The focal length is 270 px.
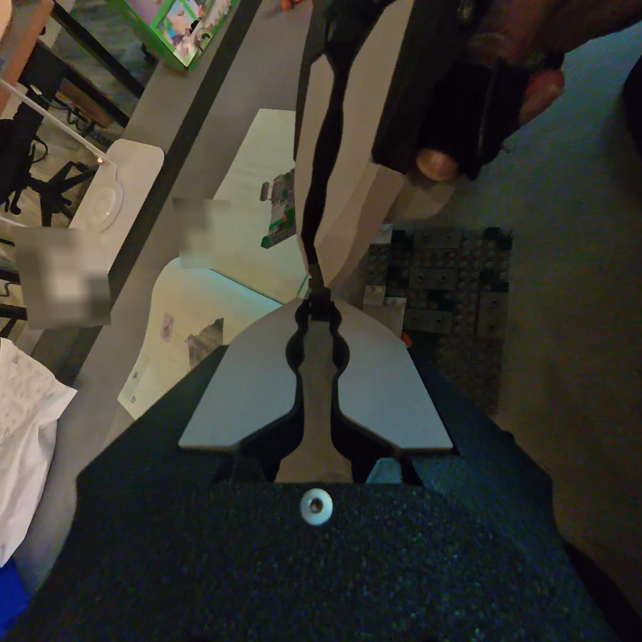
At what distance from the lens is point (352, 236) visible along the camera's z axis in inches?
4.09

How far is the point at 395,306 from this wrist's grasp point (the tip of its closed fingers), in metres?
0.087

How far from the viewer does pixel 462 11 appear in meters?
0.068

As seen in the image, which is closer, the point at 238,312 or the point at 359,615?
the point at 359,615

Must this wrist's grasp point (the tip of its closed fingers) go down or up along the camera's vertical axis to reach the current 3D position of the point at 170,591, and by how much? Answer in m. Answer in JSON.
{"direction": "down", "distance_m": 0.049}

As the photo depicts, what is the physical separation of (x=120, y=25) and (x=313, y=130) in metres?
3.699

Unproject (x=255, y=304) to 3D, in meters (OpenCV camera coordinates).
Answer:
(-0.062, -0.016, 0.255)

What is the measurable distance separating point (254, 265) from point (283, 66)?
9.98 inches

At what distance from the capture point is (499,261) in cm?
18.9

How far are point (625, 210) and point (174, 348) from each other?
385 mm

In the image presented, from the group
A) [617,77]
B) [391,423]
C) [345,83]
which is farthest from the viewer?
[617,77]

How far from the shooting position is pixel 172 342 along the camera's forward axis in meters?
0.295

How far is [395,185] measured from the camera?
93 mm

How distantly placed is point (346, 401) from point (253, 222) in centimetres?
26.3

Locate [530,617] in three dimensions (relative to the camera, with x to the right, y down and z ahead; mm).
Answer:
(30, 42, 38)

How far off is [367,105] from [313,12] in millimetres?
79

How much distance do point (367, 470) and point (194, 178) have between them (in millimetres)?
399

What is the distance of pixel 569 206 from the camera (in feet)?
0.591

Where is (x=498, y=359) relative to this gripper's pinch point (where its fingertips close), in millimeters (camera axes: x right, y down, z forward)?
(118, 35, 34)

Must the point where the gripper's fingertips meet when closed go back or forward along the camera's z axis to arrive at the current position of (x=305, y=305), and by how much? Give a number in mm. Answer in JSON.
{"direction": "back", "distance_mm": 18}

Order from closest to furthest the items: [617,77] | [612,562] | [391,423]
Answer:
[391,423] < [612,562] < [617,77]

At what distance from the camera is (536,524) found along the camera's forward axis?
0.051m

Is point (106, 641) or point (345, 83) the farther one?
point (345, 83)

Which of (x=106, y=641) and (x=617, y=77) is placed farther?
(x=617, y=77)

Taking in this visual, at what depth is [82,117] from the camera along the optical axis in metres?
2.129

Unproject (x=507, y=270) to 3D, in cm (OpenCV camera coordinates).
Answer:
(12.8, -3.5, 18.5)

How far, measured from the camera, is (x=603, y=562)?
0.469 ft
